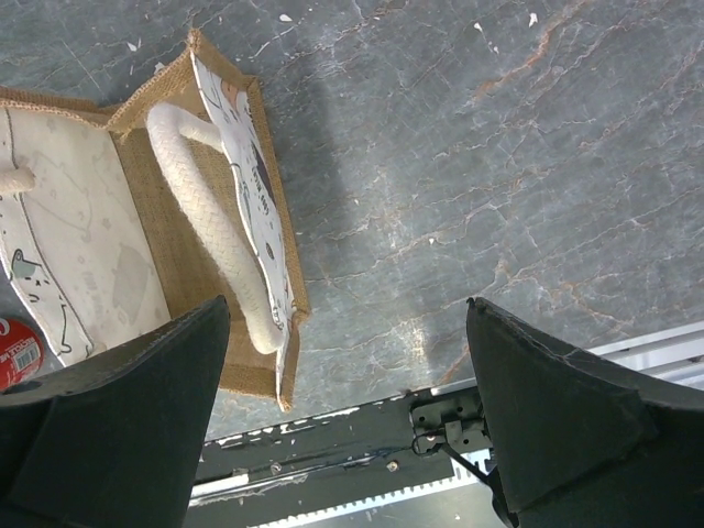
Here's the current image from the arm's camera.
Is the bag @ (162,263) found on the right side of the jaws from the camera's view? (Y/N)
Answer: N.
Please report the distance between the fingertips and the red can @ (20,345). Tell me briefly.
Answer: The fingertips are 14.5 inches from the red can @ (20,345).
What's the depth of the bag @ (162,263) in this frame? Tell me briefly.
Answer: 15.4 inches or so.
